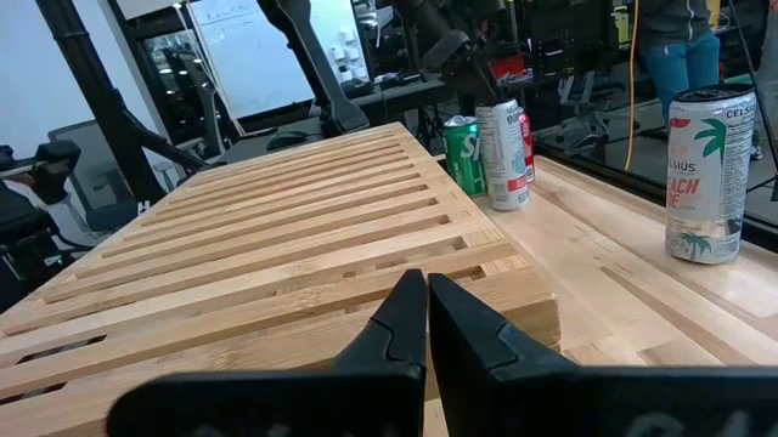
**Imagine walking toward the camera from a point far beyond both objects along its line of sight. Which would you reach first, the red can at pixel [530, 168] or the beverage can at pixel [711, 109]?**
The red can

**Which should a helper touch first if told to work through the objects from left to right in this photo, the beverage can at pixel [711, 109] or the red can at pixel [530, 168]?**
The red can

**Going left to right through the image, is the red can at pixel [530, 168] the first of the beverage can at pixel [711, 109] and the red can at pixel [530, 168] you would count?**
Yes

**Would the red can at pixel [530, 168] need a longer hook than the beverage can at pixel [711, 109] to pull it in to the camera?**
Yes

